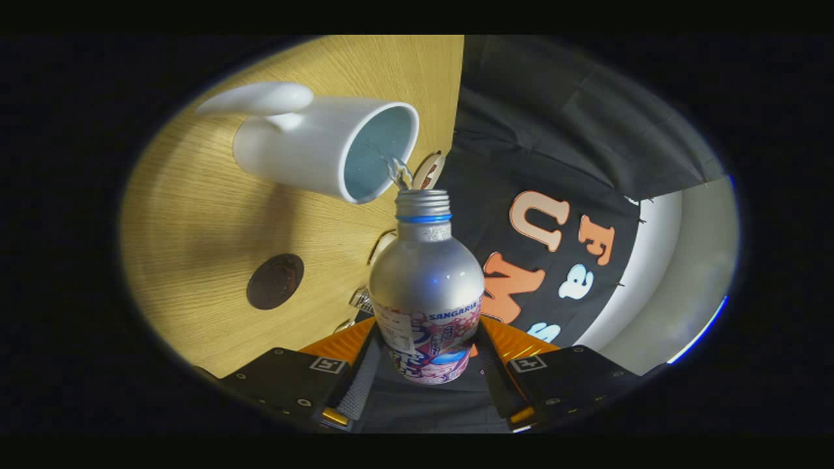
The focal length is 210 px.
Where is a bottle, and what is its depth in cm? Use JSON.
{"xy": [427, 274], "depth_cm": 9.8}
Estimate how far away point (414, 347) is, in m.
0.108
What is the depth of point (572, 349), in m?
0.069
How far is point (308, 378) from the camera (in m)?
0.055
